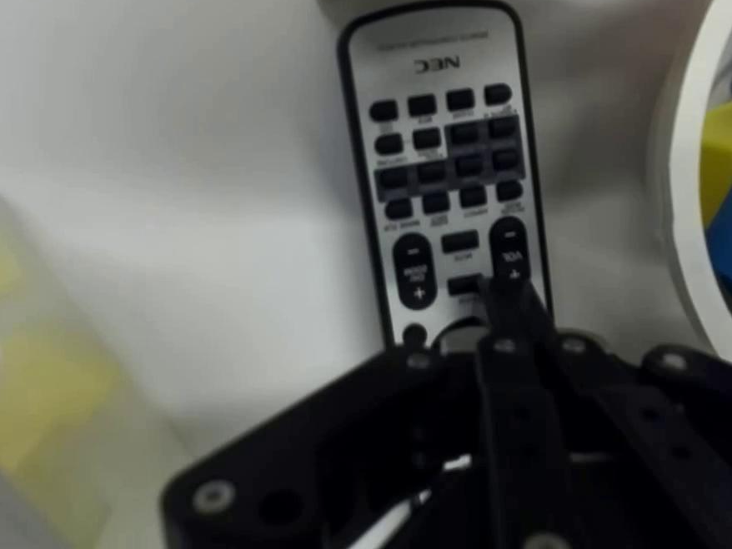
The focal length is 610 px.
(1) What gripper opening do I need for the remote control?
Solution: 5.3 centimeters.
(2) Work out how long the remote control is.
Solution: 9.4 centimeters.
